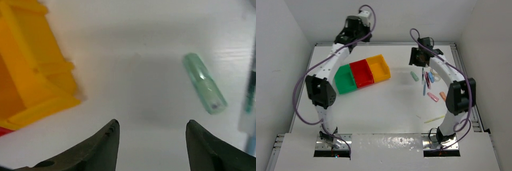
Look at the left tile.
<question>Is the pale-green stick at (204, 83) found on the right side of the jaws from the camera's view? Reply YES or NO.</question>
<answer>YES</answer>
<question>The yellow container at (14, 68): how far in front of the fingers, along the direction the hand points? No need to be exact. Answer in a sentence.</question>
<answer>Along the tool axis, the yellow container at (14, 68) sits beyond the tool tip by 7 inches.</answer>
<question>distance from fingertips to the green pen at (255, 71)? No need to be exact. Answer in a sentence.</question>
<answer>The gap between the jaw tips and the green pen at (255, 71) is about 7 inches.</answer>
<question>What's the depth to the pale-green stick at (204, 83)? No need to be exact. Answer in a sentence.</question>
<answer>From the lens, the pale-green stick at (204, 83) is about 11 inches away.</answer>
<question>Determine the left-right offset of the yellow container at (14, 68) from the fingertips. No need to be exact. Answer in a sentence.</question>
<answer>The lateral offset of the yellow container at (14, 68) from the gripper fingertips is 9 inches left.</answer>
